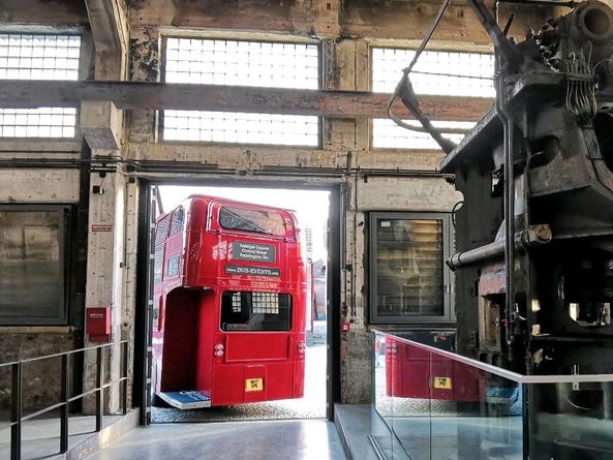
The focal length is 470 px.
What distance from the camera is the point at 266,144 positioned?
21.0 ft

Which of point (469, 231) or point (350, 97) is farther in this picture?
point (350, 97)

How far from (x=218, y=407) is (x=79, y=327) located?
2525mm

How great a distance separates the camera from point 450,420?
2.48m

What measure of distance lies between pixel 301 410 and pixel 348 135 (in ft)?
13.0

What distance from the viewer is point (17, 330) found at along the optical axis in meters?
5.85

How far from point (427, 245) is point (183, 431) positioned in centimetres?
377

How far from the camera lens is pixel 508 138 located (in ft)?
7.99

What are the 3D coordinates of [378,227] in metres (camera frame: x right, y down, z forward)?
(0.98, -0.01, 6.19)

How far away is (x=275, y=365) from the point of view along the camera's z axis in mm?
6497

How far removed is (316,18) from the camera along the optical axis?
6.55m

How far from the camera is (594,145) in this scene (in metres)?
2.13

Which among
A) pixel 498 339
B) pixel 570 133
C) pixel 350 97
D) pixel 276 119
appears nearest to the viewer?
pixel 570 133

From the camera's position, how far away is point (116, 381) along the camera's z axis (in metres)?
5.60

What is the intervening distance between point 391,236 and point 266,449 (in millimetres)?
3050

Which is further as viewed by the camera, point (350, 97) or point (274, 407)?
point (274, 407)

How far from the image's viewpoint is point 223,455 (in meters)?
4.44

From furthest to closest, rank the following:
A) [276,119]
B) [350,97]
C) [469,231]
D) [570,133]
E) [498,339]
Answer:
[276,119] > [350,97] > [469,231] > [498,339] > [570,133]

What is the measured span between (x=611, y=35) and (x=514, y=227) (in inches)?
42.6

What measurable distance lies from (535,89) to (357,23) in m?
4.70

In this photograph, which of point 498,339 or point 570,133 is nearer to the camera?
point 570,133

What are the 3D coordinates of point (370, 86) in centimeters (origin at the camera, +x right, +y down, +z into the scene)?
(90, -189, 651)

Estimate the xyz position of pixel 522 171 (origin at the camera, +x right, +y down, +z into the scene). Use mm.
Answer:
(1149, -308, 2428)
